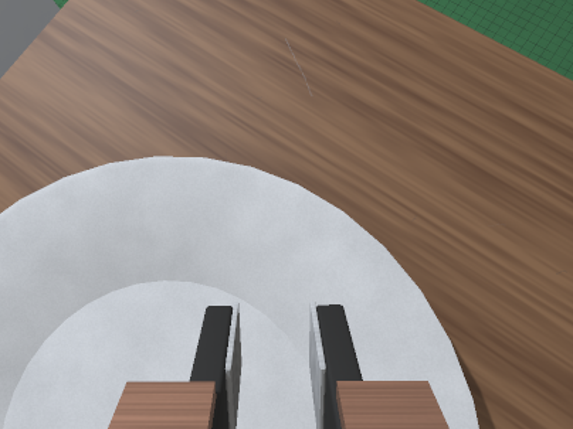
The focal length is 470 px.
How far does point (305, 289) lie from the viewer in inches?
6.88

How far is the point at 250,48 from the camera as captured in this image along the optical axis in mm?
213

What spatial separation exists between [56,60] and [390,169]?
161 millimetres

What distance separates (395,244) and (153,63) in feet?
0.437

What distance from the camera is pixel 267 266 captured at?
0.178m

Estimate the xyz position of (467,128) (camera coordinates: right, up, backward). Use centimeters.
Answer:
(7.3, 3.5, -19.8)

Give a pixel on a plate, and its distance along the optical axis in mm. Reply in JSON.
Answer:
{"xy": [132, 309], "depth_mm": 182}

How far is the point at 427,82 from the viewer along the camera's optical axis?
20.4 cm

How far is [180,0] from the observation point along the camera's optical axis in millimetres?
221

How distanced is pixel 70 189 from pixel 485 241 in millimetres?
162

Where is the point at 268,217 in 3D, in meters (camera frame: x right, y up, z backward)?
(-0.007, -0.001, -0.177)

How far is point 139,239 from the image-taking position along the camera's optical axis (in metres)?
0.183

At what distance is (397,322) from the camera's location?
0.165m

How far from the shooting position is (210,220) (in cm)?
18.1
